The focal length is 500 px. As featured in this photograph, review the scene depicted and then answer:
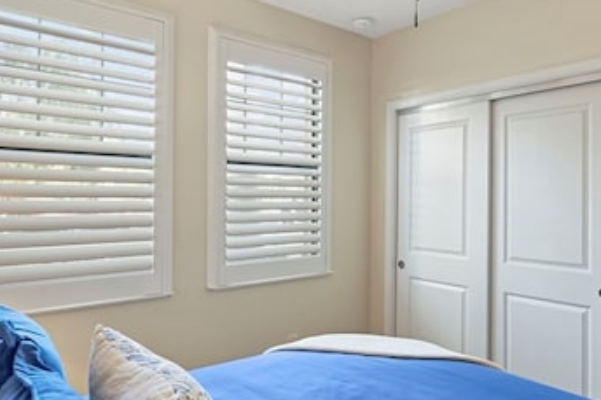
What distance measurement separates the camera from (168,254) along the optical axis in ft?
9.06

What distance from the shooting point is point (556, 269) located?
2.75 metres

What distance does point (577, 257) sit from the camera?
266 cm

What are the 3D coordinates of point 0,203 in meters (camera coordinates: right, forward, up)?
(-1.31, 2.28, -0.01)

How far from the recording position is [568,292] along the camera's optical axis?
269 centimetres

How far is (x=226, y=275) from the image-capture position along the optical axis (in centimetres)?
300

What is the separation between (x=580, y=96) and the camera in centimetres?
264

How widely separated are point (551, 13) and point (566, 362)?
1.91 meters

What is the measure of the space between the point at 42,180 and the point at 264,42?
1532 mm

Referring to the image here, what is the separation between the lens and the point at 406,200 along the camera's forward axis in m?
3.61

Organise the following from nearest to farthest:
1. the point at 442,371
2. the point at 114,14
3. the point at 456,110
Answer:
the point at 442,371 → the point at 114,14 → the point at 456,110

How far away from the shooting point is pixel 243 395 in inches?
62.9

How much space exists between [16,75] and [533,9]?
265 centimetres

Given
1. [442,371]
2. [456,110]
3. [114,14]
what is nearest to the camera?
[442,371]

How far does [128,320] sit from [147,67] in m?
1.32

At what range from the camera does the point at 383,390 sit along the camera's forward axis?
1.60 m

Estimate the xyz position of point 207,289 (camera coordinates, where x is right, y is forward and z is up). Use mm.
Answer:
(-531, 2932, -512)

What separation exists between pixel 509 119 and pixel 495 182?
0.39 m

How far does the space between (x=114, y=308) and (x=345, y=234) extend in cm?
165

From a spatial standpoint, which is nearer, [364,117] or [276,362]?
[276,362]

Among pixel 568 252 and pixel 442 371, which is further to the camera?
pixel 568 252

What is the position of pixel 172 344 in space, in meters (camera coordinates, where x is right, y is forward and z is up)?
(-0.70, 2.80, -0.79)

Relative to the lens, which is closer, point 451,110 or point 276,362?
point 276,362
